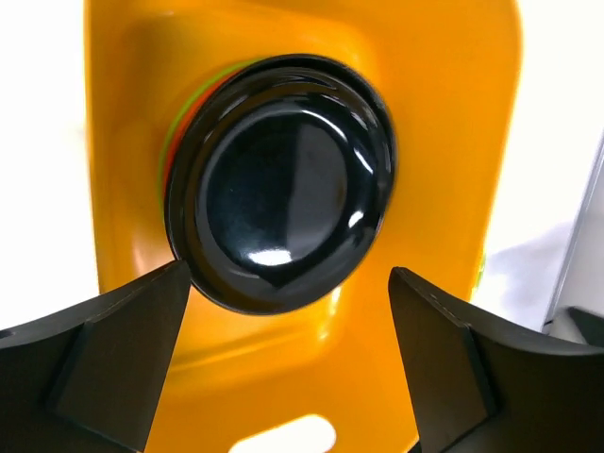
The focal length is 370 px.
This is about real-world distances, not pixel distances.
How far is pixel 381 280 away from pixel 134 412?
0.233 meters

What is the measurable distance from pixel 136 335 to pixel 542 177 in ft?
1.648

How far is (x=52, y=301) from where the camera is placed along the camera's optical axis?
226 millimetres

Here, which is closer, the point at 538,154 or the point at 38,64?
the point at 38,64

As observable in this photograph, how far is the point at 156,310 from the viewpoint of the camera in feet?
0.388

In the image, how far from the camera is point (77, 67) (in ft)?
0.640

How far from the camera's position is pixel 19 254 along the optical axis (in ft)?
0.687

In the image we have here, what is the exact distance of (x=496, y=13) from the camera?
0.187 meters

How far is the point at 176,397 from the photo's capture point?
0.276 metres

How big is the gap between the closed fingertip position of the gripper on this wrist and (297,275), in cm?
9.0

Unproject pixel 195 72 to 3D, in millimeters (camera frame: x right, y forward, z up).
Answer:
(-64, 222, 95)

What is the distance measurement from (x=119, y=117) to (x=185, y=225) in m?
0.074

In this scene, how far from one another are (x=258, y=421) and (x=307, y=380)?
0.056 meters

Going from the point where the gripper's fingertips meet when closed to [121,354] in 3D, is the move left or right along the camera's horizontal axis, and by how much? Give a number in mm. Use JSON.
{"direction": "left", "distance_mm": 41}

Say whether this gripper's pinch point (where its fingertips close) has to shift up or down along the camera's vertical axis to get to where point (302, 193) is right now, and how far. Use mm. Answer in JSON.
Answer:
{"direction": "up", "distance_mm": 39}

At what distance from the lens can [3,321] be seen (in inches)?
8.50

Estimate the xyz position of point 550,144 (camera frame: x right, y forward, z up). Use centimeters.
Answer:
(30.0, 44.3, 10.3)

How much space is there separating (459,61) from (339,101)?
0.245ft

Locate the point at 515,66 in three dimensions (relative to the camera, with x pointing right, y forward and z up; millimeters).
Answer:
(113, 194, 87)

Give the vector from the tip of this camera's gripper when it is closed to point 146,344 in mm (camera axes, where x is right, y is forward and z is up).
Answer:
(-41, -38, -18)

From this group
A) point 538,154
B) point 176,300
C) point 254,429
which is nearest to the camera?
point 176,300

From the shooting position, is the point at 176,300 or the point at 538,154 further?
the point at 538,154

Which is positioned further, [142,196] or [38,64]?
[142,196]

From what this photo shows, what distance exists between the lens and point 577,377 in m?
0.048

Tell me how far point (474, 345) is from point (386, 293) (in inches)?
9.22

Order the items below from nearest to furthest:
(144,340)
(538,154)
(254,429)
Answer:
(144,340) < (254,429) < (538,154)

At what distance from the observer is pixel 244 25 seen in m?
0.226
